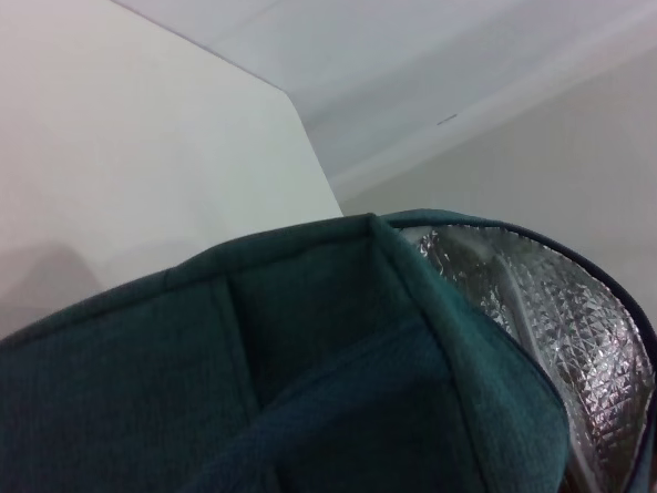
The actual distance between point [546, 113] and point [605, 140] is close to 13.5 centimeters.
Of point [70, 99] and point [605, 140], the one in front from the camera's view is point [70, 99].
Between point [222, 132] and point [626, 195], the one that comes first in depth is point [222, 132].
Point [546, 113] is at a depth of 146.6 centimeters.
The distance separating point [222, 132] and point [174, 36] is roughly 9.1 centimeters.
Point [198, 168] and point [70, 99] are 13.4 centimeters apart.
